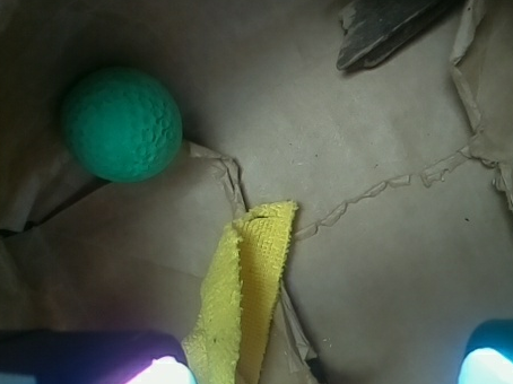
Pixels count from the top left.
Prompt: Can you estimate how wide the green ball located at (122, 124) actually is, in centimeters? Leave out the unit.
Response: 3.7

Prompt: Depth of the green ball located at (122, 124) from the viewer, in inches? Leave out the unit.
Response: 4.5

